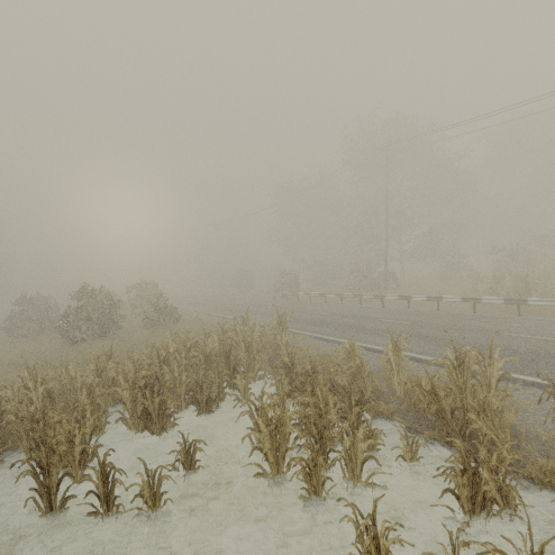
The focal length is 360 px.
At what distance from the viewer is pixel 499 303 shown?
1903 cm

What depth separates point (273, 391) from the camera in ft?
38.8

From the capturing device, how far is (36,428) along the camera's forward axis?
730cm

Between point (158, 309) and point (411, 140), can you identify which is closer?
point (158, 309)

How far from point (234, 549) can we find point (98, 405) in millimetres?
5378

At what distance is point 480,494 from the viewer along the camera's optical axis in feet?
15.9

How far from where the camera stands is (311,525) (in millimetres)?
5933

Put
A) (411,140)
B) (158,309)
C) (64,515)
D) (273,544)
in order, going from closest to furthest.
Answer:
(273,544), (64,515), (158,309), (411,140)

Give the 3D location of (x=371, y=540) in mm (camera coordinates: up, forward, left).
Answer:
(-3088, 4042, -1087)

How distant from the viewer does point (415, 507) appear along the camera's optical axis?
20.3 feet

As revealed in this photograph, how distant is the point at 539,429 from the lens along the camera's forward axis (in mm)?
6993

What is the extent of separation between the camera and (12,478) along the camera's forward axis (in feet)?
24.3

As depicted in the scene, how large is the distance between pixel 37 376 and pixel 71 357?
317 inches

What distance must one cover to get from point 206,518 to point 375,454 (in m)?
3.50

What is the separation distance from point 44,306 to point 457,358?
3006cm

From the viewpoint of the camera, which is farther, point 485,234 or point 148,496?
point 485,234

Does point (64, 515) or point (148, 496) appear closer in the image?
point (148, 496)

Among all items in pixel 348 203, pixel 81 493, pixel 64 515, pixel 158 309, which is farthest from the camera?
pixel 348 203

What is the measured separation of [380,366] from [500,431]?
5.58m

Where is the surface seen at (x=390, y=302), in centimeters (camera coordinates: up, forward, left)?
(-191, 2573, -786)
